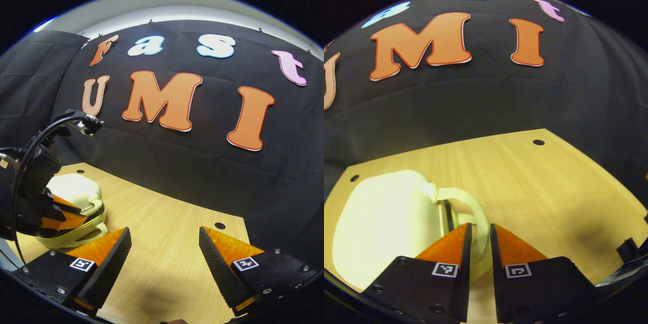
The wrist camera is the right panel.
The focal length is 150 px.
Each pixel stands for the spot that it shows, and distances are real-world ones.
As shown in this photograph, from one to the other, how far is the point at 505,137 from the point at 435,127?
336 millimetres

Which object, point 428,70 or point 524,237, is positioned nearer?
point 524,237

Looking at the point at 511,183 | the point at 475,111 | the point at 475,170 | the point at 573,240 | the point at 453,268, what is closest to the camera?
the point at 453,268

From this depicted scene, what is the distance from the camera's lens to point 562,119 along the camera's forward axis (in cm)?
65.7

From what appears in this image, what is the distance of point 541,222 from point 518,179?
0.590 ft

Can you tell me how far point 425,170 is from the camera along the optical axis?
0.521 metres

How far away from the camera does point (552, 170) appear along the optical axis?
1.527 feet

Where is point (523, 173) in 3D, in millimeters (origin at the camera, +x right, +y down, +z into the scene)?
(127, 43, 468)

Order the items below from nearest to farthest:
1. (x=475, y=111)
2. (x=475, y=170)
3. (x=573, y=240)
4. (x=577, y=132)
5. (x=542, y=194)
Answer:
(x=573, y=240), (x=542, y=194), (x=475, y=170), (x=475, y=111), (x=577, y=132)

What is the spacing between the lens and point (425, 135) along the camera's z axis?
596mm

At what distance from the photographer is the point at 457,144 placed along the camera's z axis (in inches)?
26.75

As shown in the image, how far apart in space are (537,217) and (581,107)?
2.101 feet

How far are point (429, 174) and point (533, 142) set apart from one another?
1.573 feet

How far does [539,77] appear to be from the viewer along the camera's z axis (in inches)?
20.14

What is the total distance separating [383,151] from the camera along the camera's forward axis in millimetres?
576

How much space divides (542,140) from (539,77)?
347mm

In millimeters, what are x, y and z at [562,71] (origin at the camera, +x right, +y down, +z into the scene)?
(338, -452, 439)

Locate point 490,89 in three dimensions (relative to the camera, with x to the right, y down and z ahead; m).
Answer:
(0.020, -0.338, 0.522)

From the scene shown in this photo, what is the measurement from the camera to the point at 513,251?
0.280ft

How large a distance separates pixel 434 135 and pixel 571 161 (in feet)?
1.962

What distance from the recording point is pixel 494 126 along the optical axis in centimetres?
66.4

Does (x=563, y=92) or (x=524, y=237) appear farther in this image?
(x=563, y=92)
